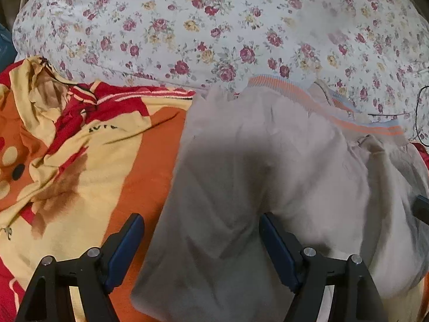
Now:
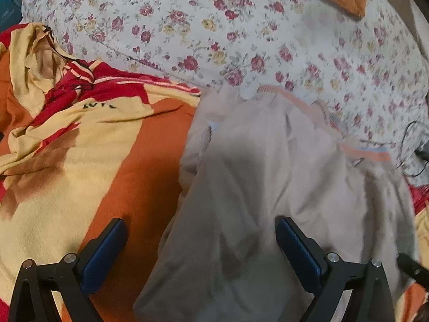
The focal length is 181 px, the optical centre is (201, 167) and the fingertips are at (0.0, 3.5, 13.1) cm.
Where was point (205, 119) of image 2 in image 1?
[194, 126]
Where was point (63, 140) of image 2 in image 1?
[74, 166]
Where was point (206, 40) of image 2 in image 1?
[192, 42]
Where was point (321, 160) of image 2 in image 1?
[316, 148]
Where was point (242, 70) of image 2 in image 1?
[233, 64]
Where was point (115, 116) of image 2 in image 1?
[116, 136]
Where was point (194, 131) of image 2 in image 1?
[185, 140]
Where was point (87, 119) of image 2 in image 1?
[93, 143]
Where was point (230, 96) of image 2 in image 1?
[219, 96]
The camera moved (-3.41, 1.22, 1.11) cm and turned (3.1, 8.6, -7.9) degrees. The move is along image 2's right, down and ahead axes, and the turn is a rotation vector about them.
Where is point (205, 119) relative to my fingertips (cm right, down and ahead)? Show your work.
In image 1: (194, 126)
Lens distortion: small
Corrected for the turn = (194, 126) rotated by (-3.1, -8.6, 7.9) degrees = (172, 133)
Shift in x = 172 - 205 = -33 px
Pixels from centre = 172 - 201 = -29 px
Depth = (focal length · move right - pixels from centre · move ahead) / shift = (181 · (-3.41) - (-29) · 1.11) / (-33) = (-617.21 - (-32.19)) / (-33) = -585.02 / (-33) = 17.7 cm
Right of the camera = (x - centre x) · depth / focal length = (205 - 201) · 17.7 / 181 = 0.4 cm
Down from the camera = (y - centre y) · depth / focal length = (119 - 167) · 17.7 / 181 = -4.7 cm
Offset = (right, down, depth) - fingertips = (0.4, -4.7, 17.7) - (0.0, 3.5, 13.1) = (0.4, -8.2, 4.6) cm
Between the fingers? no
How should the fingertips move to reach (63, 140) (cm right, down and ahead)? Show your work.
In image 1: (74, 166)
Lens distortion: significant, but it mostly cancels in the depth
Corrected for the turn = (74, 166) rotated by (-3.1, -8.6, 7.9) degrees = (30, 155)
Shift in x = 30 - 63 = -33 px
Pixels from centre = 30 - 201 = -171 px
Depth = (focal length · move right - pixels from centre · move ahead) / shift = (181 · (-3.41) - (-171) · 1.11) / (-33) = (-617.21 - (-189.81)) / (-33) = -427.4 / (-33) = 13.0 cm
Right of the camera ≈ -12.9 cm
Down from the camera ≈ -2.5 cm
Offset = (right, down, depth) - fingertips = (-12.9, -2.5, 13.0) - (0.0, 3.5, 13.1) = (-12.9, -6.0, -0.1) cm
Between the fingers? no
